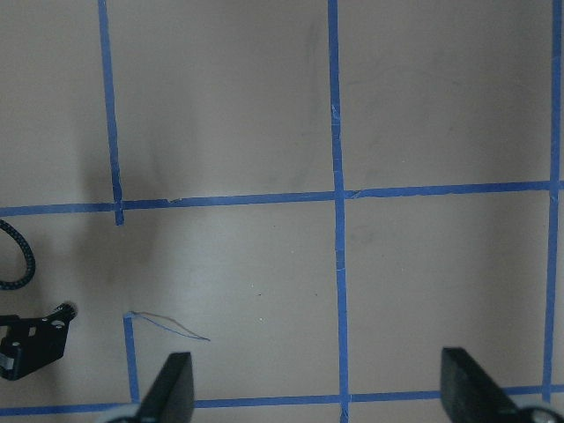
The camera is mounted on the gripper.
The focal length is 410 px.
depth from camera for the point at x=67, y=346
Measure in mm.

Around 478 millimetres

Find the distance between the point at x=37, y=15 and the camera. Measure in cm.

Around 43.2 centimetres

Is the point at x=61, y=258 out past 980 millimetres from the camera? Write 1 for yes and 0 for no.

0

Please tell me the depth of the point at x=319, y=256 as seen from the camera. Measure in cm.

Around 46.2 centimetres

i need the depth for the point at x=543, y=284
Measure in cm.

Around 46.5 centimetres

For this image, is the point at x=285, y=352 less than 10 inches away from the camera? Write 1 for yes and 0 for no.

0

